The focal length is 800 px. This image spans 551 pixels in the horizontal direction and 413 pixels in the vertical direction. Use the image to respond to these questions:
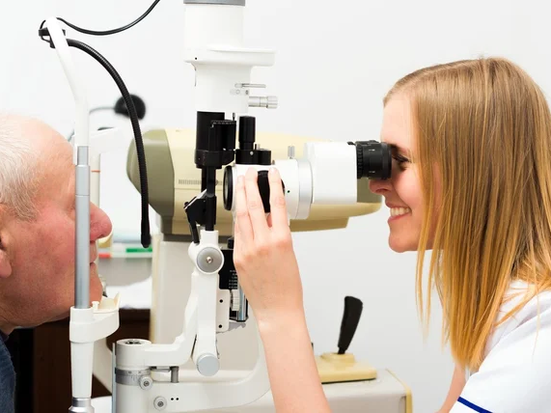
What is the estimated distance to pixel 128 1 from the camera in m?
2.53

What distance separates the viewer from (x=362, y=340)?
8.80ft

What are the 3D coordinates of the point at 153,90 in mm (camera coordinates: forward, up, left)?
(2551, 372, 389)

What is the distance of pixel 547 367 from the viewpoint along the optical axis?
1.11 meters

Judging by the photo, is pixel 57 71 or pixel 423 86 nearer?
pixel 423 86

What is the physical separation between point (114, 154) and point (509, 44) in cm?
137

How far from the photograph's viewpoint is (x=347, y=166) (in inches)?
47.2

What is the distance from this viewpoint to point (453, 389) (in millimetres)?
1552

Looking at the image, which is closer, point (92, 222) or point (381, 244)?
point (92, 222)

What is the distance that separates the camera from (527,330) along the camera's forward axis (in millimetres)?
1142

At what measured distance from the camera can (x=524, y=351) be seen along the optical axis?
3.68 feet

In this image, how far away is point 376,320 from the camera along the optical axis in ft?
8.78

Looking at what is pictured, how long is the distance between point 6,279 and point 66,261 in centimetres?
10

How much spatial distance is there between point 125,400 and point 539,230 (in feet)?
2.27

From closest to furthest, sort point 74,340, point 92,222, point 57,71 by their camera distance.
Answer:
point 74,340
point 92,222
point 57,71

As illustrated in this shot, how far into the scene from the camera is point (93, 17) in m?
2.52

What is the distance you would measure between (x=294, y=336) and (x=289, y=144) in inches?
18.5

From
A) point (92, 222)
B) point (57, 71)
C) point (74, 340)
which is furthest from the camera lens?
point (57, 71)

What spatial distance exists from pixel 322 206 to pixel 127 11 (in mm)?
1307

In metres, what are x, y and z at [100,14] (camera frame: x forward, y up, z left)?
(2.52, 0.61, 0.55)

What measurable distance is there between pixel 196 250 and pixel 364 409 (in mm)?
542

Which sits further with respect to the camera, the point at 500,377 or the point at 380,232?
the point at 380,232

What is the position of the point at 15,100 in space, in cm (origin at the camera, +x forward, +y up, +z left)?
(250, 33, 81)
